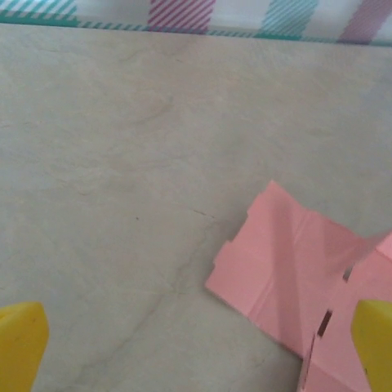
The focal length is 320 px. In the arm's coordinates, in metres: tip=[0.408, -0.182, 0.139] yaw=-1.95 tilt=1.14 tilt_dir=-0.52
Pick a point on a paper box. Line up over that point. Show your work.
Paper box: at (307, 270)
Going straight down, the gripper lands at: (138, 381)
Gap right in the image ≈ 0.112 m
Gap up in the image ≈ 0.071 m
Image right, in the arm's axes = (cos(yaw), sin(yaw)) = (cos(-1.95), sin(-1.95)) = (-0.370, -0.929)
Image up, in the arm's axes = (-sin(yaw), cos(yaw)) = (0.929, -0.370)
Move = gap right * image right + gap up * image up = 0.112 * (-0.370, -0.929) + 0.071 * (0.929, -0.370) = (0.025, -0.130) m
Goal = tip + move = (0.408, -0.182) + (0.025, -0.130) = (0.433, -0.312) m
Distance to move = sqrt(0.025^2 + (-0.130)^2) = 0.132 m
Lined up before moving (within 0.02 m)? 0.132 >= 0.02, so no
